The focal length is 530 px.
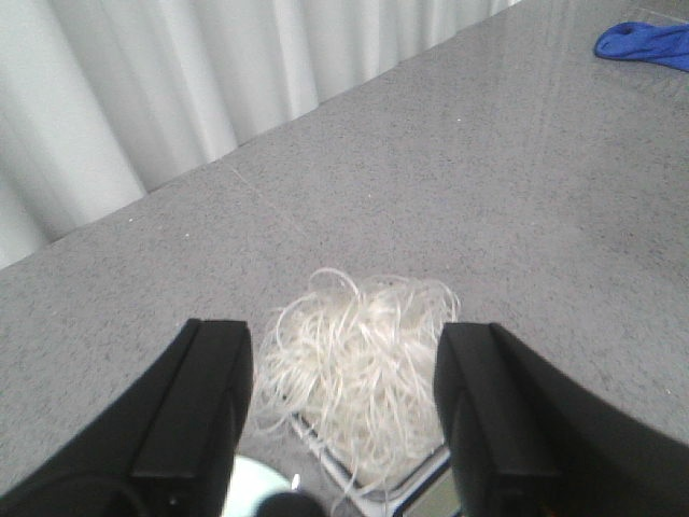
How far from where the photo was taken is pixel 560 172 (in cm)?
59.8

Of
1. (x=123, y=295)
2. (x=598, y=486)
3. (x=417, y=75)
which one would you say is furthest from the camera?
(x=417, y=75)

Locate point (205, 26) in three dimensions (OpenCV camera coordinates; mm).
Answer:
(-156, -232, 591)

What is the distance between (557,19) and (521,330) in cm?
60.5

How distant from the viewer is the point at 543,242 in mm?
528

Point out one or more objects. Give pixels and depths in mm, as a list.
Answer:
- blue cloth (646, 45): 740 mm

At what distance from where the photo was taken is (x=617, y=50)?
2.464ft

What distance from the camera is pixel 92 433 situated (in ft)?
0.251

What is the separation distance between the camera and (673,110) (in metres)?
0.657

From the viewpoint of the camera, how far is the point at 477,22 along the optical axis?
0.870 metres

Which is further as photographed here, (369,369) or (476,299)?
(476,299)

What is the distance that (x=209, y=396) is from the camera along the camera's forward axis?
88mm

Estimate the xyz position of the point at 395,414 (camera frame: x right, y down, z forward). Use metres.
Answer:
(0.034, 0.121, 0.356)

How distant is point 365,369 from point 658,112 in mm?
548

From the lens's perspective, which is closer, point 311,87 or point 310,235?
point 310,235

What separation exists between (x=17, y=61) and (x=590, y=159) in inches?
23.61

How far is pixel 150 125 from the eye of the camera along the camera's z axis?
0.628 m

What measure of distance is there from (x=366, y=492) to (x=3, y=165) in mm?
486
